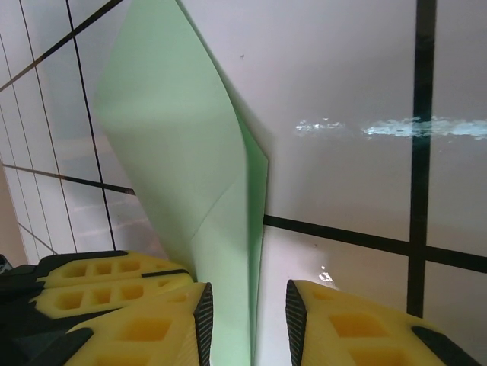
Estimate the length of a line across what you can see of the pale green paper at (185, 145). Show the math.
Actual size ≈ 14.5 cm
Edge pixels: (126, 19), (257, 298)
Size in the image = √((257 - 126)² + (298 - 19)²) = 308 px
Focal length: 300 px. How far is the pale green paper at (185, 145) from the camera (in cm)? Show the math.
Distance = focal length · actual size / size in the image = 300 · 14.5 / 308 = 14.1 cm
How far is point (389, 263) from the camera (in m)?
0.083
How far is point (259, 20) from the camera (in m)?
0.094
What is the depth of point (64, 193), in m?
0.284
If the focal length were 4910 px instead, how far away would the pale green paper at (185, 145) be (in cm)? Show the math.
Distance = focal length · actual size / size in the image = 4910 · 14.5 / 308 = 231.2 cm
